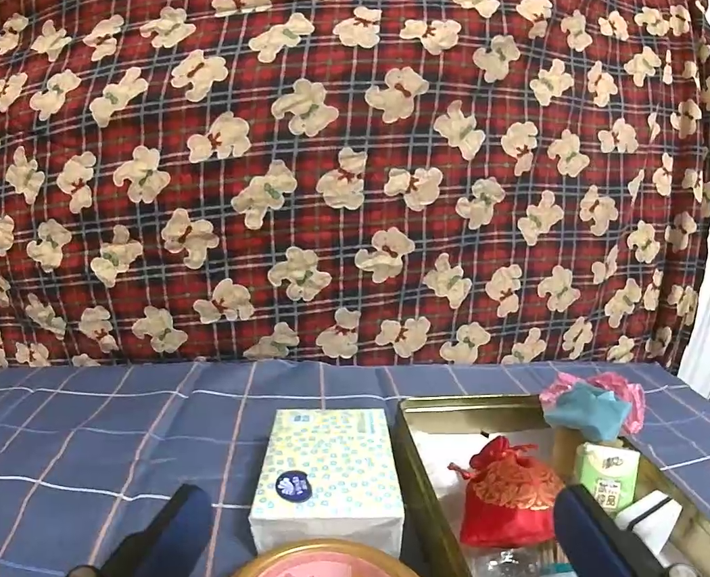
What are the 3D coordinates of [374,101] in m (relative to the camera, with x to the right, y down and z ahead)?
(0.020, -0.230, 0.468)

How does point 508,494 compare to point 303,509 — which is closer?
point 508,494

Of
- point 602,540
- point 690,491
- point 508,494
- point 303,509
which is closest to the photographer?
point 602,540

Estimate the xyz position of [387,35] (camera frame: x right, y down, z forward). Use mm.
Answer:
(34, -324, 452)

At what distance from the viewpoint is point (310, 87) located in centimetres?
45.2

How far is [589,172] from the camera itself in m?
0.54

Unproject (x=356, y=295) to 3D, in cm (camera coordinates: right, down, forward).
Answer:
(0.2, 0.9, 53.8)

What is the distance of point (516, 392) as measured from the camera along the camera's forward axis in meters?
0.50

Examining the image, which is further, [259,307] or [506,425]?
[259,307]

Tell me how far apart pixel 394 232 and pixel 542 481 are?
1.233 ft

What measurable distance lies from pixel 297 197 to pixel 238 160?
8.4 cm

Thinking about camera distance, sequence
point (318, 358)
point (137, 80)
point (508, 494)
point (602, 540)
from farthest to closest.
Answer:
1. point (318, 358)
2. point (137, 80)
3. point (508, 494)
4. point (602, 540)

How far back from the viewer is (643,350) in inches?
24.93

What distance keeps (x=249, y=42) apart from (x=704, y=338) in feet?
3.21

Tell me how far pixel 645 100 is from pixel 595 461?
0.61 metres

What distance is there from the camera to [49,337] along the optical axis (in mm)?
493

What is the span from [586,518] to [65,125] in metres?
0.61

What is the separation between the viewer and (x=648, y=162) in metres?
0.56

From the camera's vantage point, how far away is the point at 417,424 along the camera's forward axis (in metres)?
0.36

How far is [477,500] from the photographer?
0.658 feet

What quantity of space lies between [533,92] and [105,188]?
1.888ft

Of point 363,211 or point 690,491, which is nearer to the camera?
point 690,491

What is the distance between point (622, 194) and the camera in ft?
1.78
